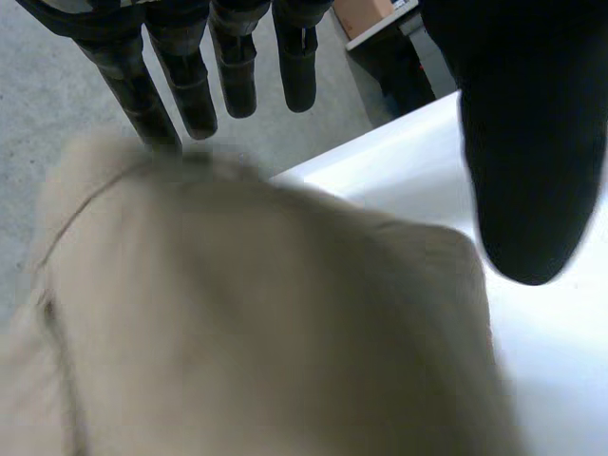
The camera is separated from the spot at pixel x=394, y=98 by 202 centimeters.
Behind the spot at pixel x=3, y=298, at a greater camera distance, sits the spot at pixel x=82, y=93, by 15 centimeters.
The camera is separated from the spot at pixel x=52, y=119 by 64 centimeters.
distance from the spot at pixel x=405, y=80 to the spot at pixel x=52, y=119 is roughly 176 centimeters
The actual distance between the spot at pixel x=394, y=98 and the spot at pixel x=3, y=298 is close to 193 centimeters.
